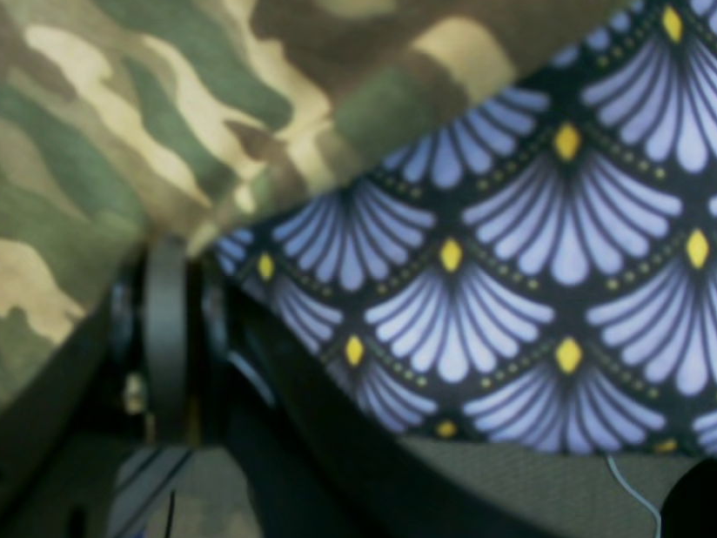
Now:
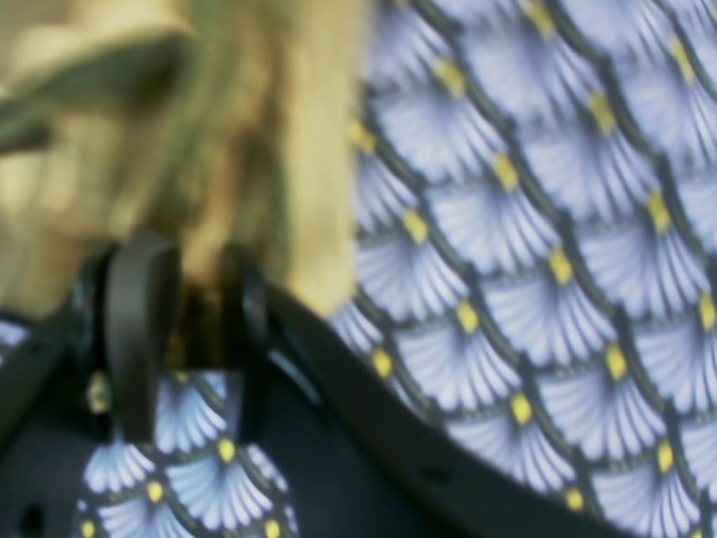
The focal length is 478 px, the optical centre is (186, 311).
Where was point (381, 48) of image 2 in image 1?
out of view
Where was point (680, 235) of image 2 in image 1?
out of view
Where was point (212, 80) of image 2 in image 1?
out of view
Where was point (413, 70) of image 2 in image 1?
out of view
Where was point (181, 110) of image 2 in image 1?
out of view
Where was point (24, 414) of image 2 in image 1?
on the gripper
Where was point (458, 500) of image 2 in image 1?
on the gripper
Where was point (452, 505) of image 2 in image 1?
on the gripper
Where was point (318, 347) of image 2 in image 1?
on the gripper
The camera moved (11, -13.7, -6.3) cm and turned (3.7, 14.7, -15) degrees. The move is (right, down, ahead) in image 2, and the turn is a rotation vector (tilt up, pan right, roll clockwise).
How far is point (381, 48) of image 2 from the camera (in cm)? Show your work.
In image 1: out of view, so can't triangulate
Depth ≈ 13.3 cm
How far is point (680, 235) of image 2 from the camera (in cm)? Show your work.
In image 1: out of view, so can't triangulate
Depth ≈ 12.4 cm
